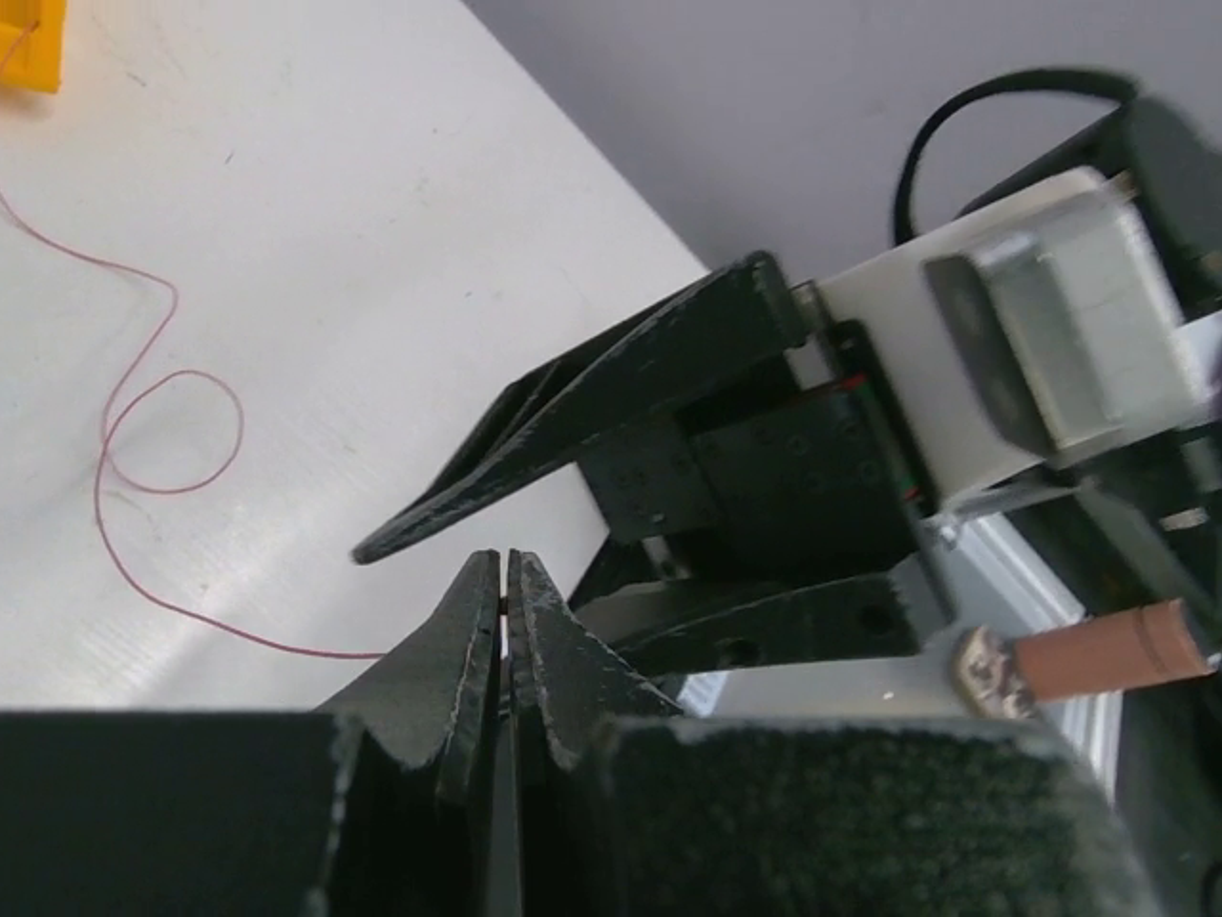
Is the breadth of the brown cylinder smaller than 14 cm? Yes or no?
Answer: Yes.
